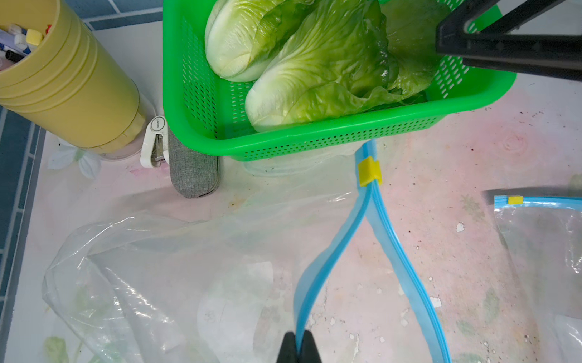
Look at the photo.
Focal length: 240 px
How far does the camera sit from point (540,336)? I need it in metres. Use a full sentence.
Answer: Looking through the camera, point (540,336) is about 0.249 metres away.
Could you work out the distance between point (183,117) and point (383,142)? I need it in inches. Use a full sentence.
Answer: The segment joining point (183,117) and point (383,142) has a length of 10.0 inches.
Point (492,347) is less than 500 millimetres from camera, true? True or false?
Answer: true
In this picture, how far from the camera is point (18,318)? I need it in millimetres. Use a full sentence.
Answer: From where the picture was taken, point (18,318) is about 297 millimetres away.
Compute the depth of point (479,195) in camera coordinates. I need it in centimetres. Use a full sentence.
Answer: The distance from the camera to point (479,195) is 30.4 centimetres.
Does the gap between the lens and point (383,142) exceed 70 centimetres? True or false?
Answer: false
